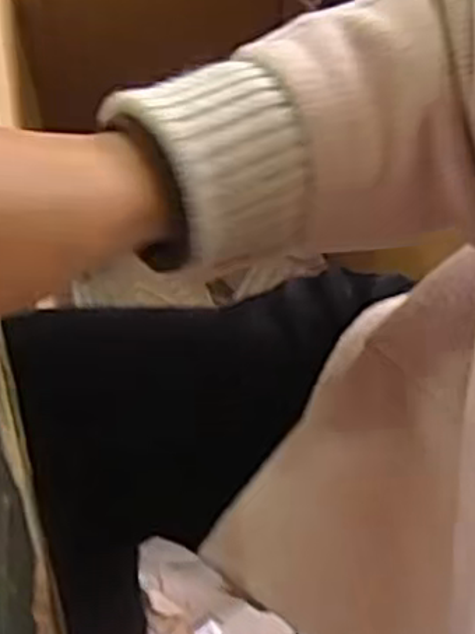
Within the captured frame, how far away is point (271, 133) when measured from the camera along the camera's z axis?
1.093 ft

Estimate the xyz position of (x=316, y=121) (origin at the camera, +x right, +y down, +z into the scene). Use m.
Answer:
(0.030, -0.073, 0.341)

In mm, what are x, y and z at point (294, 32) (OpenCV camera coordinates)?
(23, -112, 363)

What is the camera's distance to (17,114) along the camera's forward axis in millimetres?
962

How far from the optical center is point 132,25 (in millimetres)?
963

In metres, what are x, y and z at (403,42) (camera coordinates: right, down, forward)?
(0.065, -0.107, 0.355)

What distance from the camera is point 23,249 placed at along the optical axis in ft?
0.979

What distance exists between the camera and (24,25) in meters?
0.923

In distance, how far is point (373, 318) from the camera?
0.517 m

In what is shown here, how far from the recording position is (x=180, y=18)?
983mm

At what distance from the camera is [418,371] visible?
43.8 centimetres

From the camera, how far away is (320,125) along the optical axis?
13.48 inches
